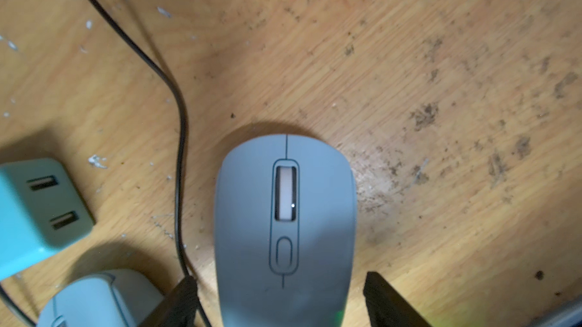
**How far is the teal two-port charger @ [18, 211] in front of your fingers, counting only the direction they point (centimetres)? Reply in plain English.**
The along-axis distance from the fingertips to the teal two-port charger @ [18, 211] works out to 0.9 cm.

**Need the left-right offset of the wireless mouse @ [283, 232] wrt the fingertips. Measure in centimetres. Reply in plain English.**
The left/right gap between the gripper fingers and the wireless mouse @ [283, 232] measures 0.2 cm left.

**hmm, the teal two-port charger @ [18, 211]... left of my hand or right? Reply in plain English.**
To grasp the teal two-port charger @ [18, 211], the jaws have to slide left.

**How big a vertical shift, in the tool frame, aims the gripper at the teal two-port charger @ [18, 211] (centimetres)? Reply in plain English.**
Seen from the wrist camera, the teal two-port charger @ [18, 211] sits off the gripper axis vertically, at 3.1 cm up.

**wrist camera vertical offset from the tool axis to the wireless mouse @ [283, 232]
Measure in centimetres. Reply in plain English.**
To line the gripper up with the wireless mouse @ [283, 232] in its own frame, it must move 2.9 cm up.

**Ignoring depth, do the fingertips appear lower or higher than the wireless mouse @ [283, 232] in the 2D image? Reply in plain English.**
The fingertips are lower in the 2D image.

